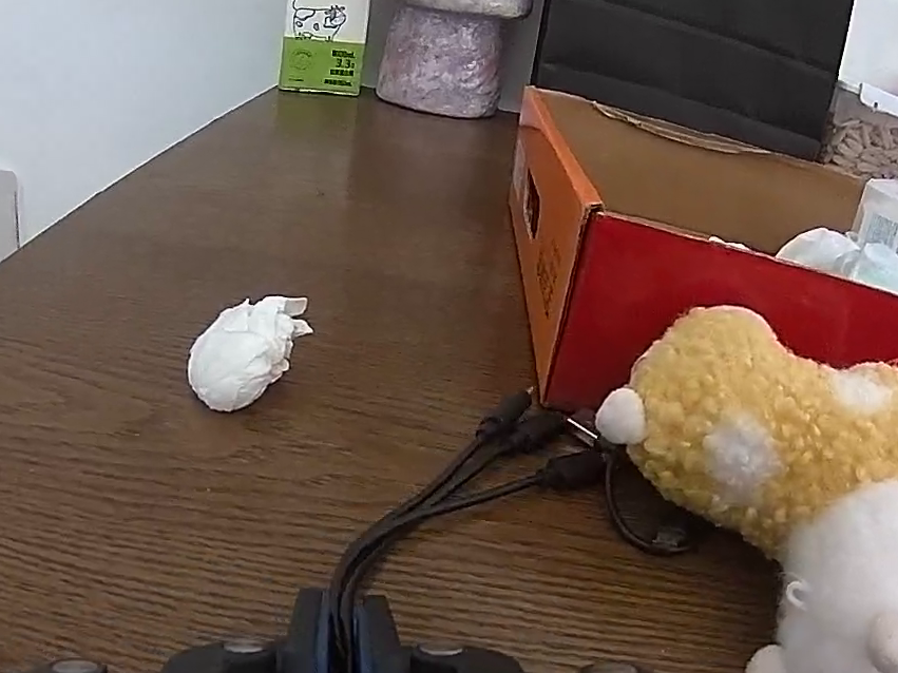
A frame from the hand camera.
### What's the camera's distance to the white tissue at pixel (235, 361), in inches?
approximately 9.1 inches

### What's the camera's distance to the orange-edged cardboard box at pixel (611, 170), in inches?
approximately 16.4 inches

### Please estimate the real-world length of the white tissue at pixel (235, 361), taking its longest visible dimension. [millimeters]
approximately 45 millimeters

